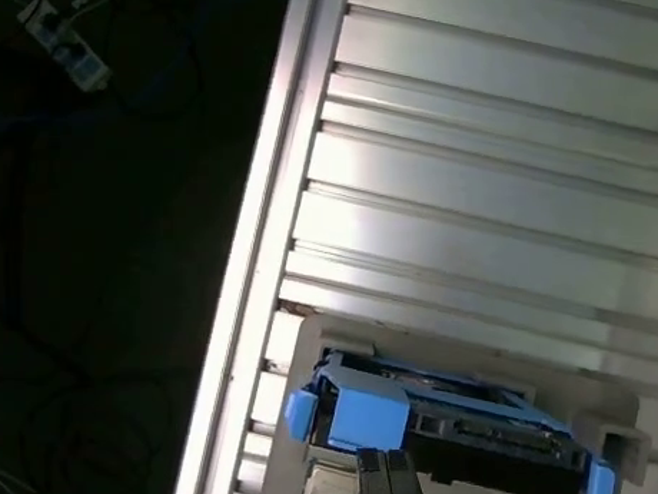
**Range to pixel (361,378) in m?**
Roughly 0.23m.

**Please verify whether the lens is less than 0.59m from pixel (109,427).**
no

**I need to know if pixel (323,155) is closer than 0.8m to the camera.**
yes

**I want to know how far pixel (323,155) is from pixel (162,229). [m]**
My estimate is 0.93m.

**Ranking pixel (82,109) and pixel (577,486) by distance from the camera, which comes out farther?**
Probably pixel (82,109).

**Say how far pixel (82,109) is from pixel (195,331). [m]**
About 0.54m.

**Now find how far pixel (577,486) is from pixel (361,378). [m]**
Approximately 0.09m.

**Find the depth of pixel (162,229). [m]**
It's roughly 1.23m from the lens.

